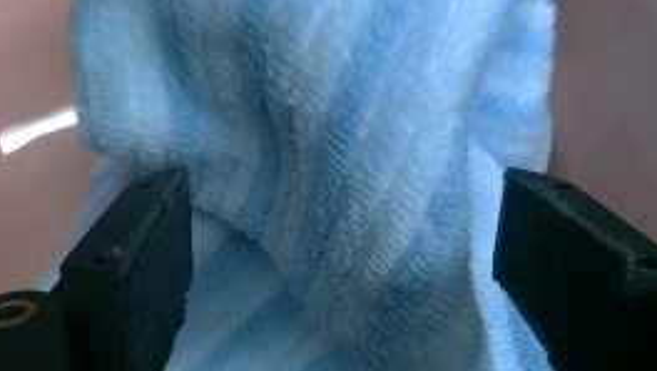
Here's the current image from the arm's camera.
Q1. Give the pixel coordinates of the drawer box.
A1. No drawer box in view.

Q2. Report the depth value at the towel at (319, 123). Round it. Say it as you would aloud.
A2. Ten centimetres.

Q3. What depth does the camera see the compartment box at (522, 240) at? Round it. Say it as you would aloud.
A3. Not in the image.

